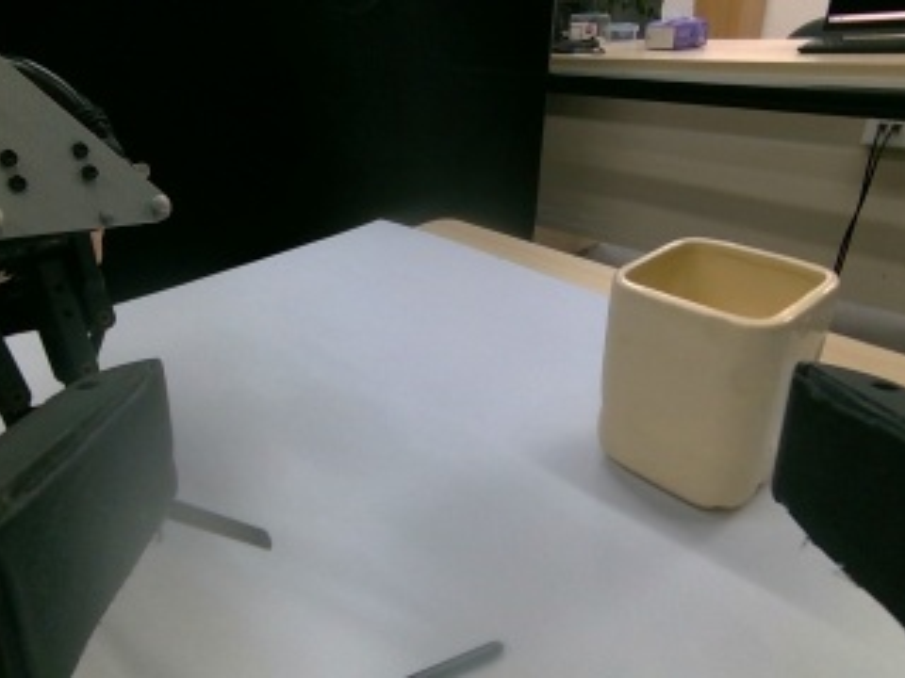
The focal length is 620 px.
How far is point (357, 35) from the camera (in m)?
0.961
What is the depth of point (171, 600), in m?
0.279
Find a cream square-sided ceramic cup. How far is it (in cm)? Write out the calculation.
Location: (680, 439)
Edges: (660, 484), (739, 248)
Size in the image = √((739 − 660)² + (484 − 248)²) = 249 px
Actual size ≈ 12.9 cm
Distance from the camera = focal length × actual size / size in the image = 620 × 12.9 / 249 = 32.1 cm
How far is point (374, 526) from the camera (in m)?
0.311
